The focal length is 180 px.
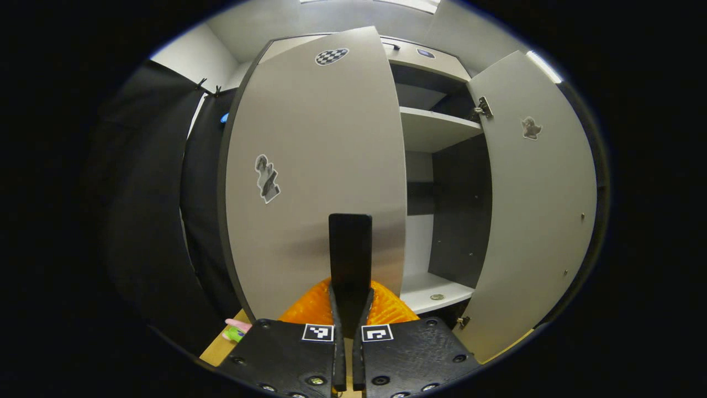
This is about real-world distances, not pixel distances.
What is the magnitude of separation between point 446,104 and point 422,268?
0.571 m

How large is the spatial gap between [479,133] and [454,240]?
29.9 centimetres

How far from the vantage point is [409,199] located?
0.506 metres

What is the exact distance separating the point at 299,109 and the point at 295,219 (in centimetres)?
16.9

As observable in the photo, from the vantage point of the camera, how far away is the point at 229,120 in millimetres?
187

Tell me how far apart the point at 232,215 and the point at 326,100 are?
0.719 ft

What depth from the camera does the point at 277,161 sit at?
0.672 feet

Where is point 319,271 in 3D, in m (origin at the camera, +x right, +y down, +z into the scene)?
(-0.042, 0.104, 0.213)

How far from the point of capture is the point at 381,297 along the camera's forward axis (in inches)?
4.14

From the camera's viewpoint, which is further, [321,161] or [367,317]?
[321,161]

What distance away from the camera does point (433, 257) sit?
487mm

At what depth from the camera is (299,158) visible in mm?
208

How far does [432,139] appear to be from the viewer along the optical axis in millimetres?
361

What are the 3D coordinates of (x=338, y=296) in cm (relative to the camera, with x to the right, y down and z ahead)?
(-0.9, 7.8, 11.1)

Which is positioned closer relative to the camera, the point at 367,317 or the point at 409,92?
the point at 367,317

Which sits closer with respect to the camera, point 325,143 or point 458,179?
point 325,143

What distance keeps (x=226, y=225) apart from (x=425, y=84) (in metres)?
0.503

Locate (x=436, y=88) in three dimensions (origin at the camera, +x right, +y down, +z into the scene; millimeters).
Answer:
(209, -315, 312)

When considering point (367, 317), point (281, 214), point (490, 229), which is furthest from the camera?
point (490, 229)

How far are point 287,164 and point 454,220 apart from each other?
41.1 cm

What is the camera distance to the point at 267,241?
206 millimetres

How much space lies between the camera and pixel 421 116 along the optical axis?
240mm

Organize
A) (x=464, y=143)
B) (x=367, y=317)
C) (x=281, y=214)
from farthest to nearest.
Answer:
(x=464, y=143), (x=281, y=214), (x=367, y=317)
